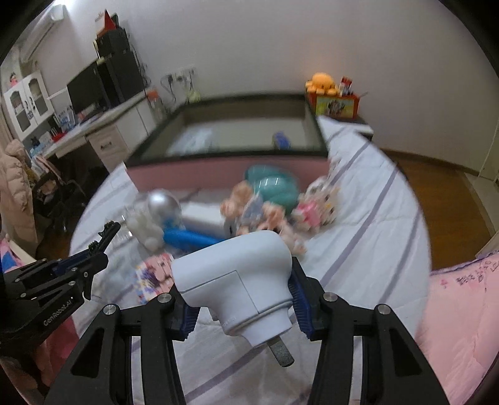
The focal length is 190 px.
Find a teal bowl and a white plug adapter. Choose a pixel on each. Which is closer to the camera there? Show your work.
Teal bowl: at (271, 183), depth ≈ 18.9 cm
White plug adapter: at (237, 281), depth ≈ 8.0 cm
Comparison: 8.0 < 18.9
Closer: white plug adapter
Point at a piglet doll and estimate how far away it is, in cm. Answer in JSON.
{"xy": [255, 208], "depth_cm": 16.5}
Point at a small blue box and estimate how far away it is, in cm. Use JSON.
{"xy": [281, 140], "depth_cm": 27.4}
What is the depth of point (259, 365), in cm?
11.7
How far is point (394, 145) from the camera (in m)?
1.250
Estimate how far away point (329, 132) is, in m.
0.312
